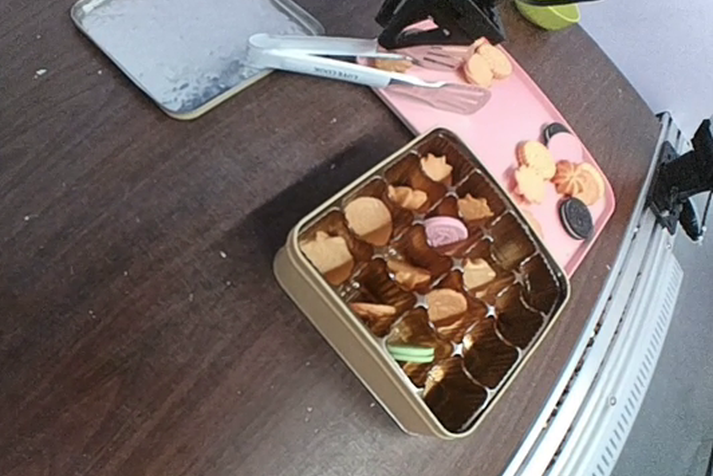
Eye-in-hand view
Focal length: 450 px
- Which direction on screen, down or up, brings the pink tray at column 517, row 113 to the tan cookie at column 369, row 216?
= down
- The pink tray at column 517, row 113 is where the tan cookie has to end up. Which way does it move, left or right?
= right
- Is the gripper opening of 2 cm wide enough to fit around the tan cookie? Answer yes or no.
= No.
